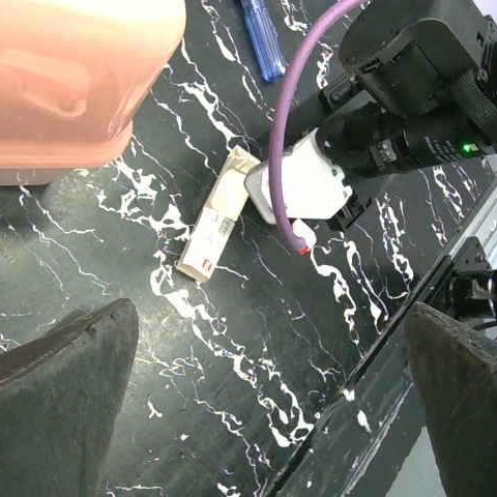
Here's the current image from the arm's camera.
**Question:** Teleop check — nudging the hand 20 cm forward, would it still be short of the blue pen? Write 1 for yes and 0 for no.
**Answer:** 1

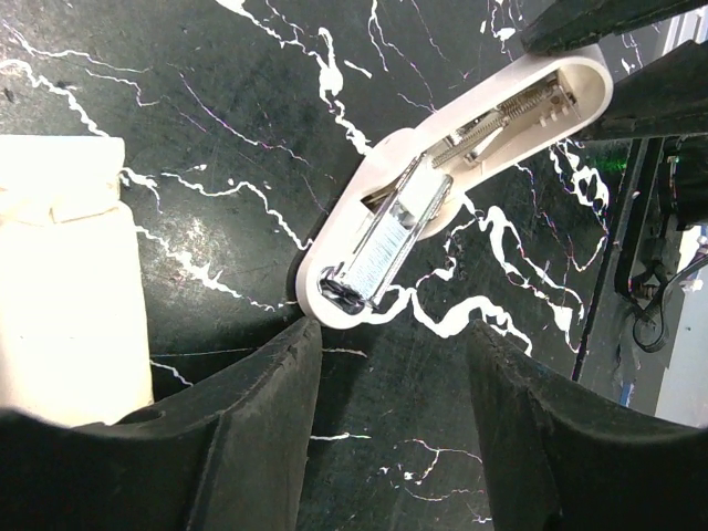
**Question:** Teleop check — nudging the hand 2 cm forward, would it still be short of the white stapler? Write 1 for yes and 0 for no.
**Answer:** 1

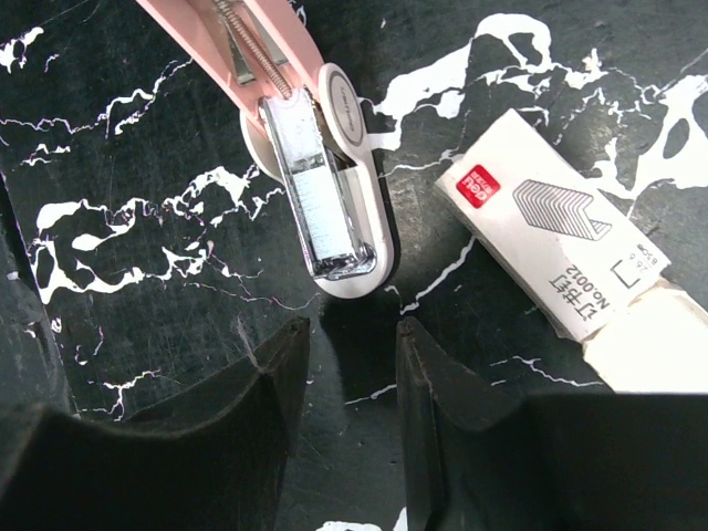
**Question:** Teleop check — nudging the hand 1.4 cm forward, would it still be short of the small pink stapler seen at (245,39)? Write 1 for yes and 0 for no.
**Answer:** 1

